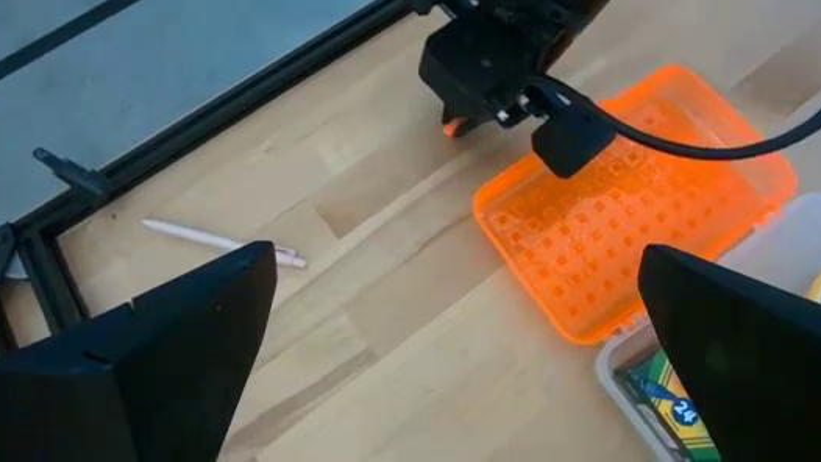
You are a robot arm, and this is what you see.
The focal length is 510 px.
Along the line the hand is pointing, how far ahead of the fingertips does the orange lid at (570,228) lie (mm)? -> Looks like 260 millimeters.
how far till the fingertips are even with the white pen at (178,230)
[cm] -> 27.5 centimeters ahead.
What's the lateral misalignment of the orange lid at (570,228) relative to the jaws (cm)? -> 11.3 centimeters to the right.
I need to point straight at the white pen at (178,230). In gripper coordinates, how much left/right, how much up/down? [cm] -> Go 20.0 centimeters to the left and 11.8 centimeters down.
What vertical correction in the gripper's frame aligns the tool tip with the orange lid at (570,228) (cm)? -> Shift 10.9 centimeters down.
